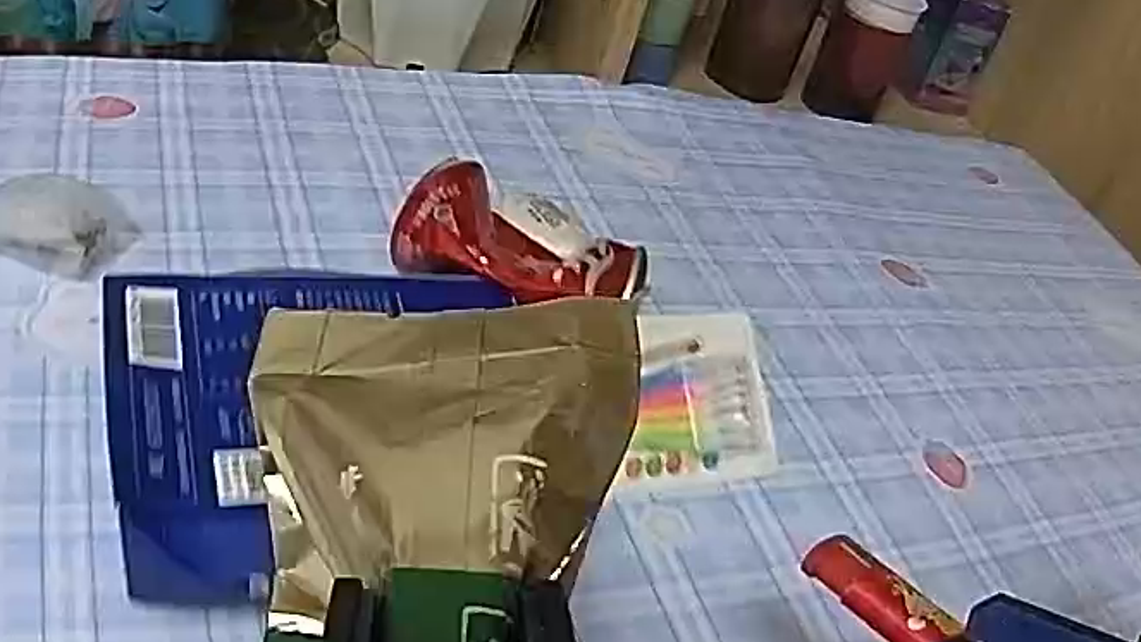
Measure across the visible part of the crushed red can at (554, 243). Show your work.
Actual size: about 10.0 cm
Opposite edges: (401, 205), (646, 267)
Size in the image = sqrt((646 - 401)^2 + (267 - 205)^2) = 253 px
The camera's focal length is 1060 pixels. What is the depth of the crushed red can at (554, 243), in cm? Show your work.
Depth = focal length * actual size / size in the image = 1060 * 10.0 / 253 = 41.9 cm
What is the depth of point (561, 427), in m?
0.14
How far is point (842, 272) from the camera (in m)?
0.55
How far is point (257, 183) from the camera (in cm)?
49.8
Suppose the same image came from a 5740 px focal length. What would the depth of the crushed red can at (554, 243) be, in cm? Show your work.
Depth = focal length * actual size / size in the image = 5740 * 10.0 / 253 = 226.9 cm
